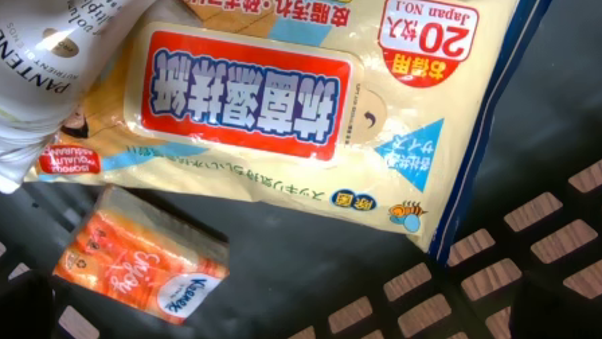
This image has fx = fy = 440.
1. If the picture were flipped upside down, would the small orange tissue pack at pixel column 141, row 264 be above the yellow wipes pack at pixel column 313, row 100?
yes
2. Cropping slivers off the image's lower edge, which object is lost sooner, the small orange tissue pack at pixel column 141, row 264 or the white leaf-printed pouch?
the small orange tissue pack
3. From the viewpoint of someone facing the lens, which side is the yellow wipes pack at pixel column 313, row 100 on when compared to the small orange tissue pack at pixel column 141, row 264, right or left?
left
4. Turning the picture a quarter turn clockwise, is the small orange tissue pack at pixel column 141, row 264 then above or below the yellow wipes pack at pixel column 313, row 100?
above
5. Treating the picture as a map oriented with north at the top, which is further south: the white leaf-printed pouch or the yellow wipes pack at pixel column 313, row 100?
the yellow wipes pack
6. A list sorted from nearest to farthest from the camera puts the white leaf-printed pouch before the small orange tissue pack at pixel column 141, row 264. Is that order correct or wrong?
correct
